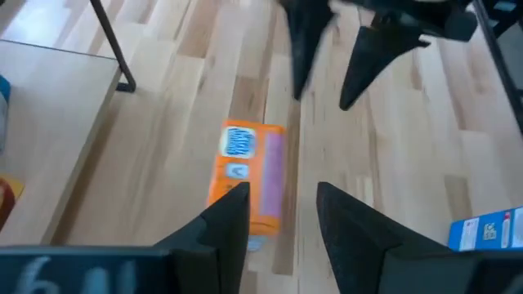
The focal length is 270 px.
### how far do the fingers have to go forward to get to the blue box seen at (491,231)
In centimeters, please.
10.3

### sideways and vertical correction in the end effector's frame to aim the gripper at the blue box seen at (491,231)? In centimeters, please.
19.7 right, then 9.7 down

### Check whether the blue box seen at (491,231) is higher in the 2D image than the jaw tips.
no

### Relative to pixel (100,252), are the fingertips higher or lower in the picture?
higher

